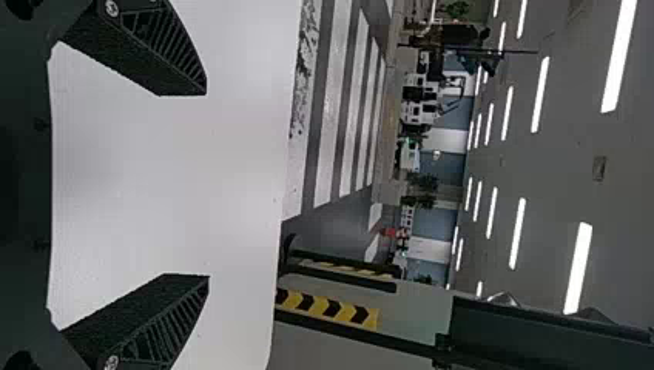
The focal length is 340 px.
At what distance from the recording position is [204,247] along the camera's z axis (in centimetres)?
38.0

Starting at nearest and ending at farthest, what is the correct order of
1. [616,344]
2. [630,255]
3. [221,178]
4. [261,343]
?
[221,178], [261,343], [616,344], [630,255]

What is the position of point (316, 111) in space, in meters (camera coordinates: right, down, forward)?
(-0.133, -0.626, 2.920)

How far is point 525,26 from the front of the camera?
7.28 m

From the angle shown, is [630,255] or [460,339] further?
[630,255]

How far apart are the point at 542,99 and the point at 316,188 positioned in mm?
4547

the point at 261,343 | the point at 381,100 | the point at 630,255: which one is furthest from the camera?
the point at 381,100

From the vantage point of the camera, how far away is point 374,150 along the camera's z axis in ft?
19.93

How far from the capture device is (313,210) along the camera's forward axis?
320.1cm

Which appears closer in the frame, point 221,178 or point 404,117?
point 221,178

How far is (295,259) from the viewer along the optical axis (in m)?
2.81

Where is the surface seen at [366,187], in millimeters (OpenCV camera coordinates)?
(597, 66, 5891)

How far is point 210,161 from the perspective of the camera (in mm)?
371

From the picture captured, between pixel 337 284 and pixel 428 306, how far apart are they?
2.277 feet

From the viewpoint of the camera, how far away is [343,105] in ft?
12.18

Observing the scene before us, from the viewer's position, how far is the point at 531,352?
129.9 cm

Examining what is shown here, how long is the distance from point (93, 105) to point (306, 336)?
92.20 inches

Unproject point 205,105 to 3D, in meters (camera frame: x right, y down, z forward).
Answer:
(-0.133, -0.082, 0.352)

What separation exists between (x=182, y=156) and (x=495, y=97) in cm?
1041.2

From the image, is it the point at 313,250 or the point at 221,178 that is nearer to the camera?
the point at 221,178

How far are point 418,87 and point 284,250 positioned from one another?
7388 mm

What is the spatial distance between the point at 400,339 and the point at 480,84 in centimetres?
1146.0

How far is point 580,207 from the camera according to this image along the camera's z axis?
369.6 cm
